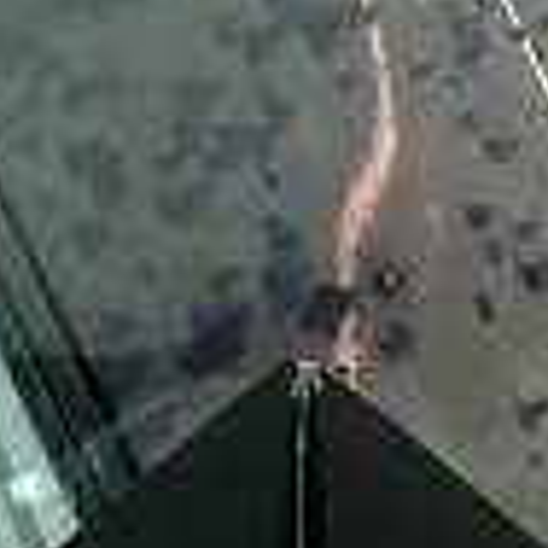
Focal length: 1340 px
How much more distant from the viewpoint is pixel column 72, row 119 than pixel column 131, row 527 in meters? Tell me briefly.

0.432 m behind.

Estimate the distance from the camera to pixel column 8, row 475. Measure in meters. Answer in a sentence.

I'd say 0.511 m.

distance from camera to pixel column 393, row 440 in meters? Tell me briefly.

Somewhere near 0.142 m.

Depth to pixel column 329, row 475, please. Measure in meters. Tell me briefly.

Roughly 0.143 m from the viewpoint.

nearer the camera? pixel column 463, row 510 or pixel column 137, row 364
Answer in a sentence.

It's pixel column 463, row 510.

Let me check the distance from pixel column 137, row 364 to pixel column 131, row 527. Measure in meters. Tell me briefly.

Around 0.384 m, point to point.

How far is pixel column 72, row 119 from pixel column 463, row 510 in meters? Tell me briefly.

0.444 m

